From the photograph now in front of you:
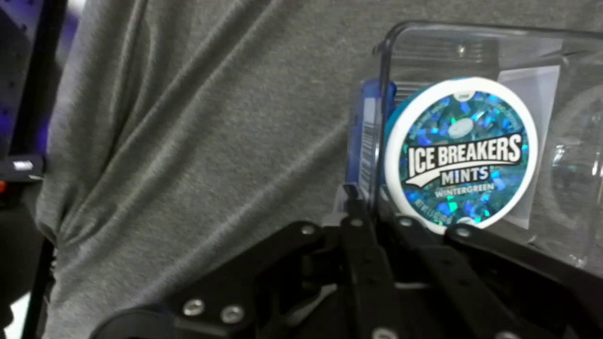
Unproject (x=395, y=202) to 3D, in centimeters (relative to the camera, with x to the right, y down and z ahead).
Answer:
(4.5, 1.5, 16.9)

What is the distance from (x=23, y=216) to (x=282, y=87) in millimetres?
254

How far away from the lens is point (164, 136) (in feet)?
0.937

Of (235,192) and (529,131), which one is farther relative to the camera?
(235,192)

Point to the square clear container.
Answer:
(424, 52)

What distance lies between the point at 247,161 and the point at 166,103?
82mm

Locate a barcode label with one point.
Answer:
(367, 132)

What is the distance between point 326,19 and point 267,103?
84mm

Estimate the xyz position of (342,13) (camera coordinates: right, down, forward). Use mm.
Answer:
(33, -128, 280)

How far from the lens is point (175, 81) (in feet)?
0.929

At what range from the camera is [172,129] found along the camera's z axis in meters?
0.286

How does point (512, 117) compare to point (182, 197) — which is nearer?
point (512, 117)

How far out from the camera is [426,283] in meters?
0.096

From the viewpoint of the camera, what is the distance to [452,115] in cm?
17.4

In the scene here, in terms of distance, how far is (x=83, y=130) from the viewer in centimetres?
27.4

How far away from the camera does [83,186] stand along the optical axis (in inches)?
10.96

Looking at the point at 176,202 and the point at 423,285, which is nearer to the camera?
the point at 423,285

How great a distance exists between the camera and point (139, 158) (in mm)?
284

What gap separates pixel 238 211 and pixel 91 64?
0.165 meters
